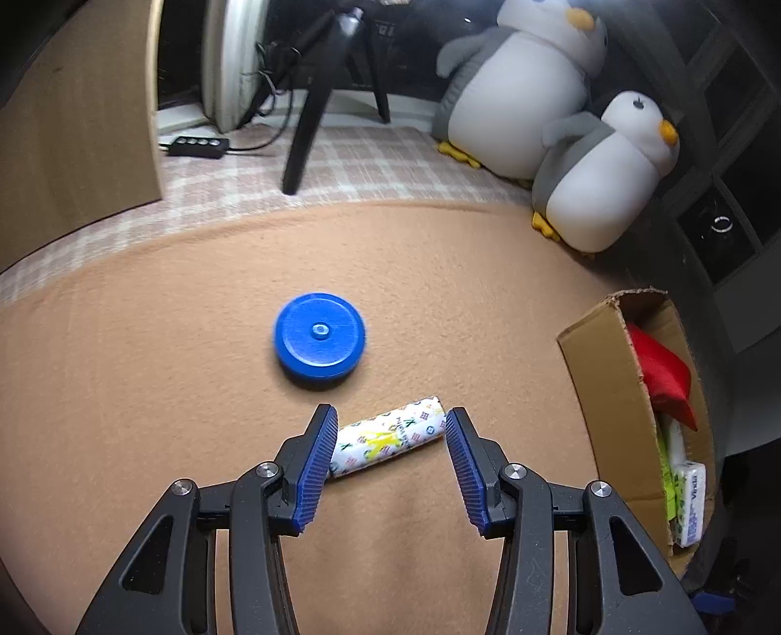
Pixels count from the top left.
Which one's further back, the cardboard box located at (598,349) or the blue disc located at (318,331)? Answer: The cardboard box
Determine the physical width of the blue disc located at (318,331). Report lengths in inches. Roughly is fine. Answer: Around 2 inches
